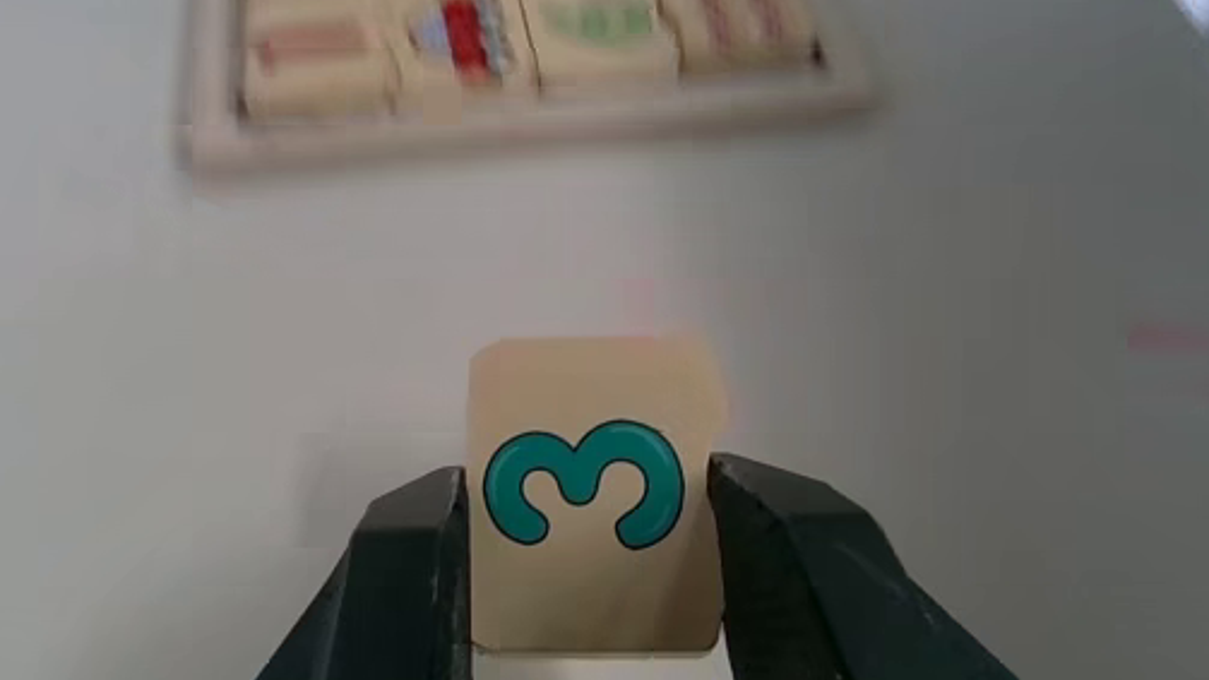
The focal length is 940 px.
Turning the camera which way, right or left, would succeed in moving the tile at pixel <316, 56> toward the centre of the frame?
left

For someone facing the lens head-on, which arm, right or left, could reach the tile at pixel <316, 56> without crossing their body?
right

